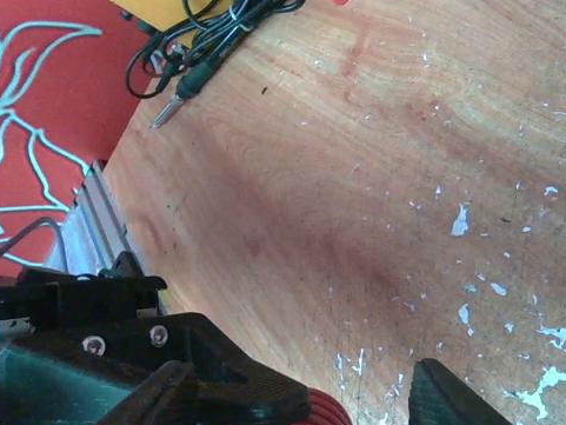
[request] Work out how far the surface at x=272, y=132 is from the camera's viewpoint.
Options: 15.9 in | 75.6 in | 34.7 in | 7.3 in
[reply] 15.9 in
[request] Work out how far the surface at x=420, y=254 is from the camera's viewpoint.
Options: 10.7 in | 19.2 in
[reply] 10.7 in
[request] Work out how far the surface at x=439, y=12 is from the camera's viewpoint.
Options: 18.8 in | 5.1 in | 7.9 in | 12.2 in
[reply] 12.2 in
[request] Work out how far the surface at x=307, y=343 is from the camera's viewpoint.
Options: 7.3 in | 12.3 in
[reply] 12.3 in
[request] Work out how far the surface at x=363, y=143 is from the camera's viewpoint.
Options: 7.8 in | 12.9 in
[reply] 12.9 in
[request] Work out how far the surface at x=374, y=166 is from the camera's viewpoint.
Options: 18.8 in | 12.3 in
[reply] 12.3 in
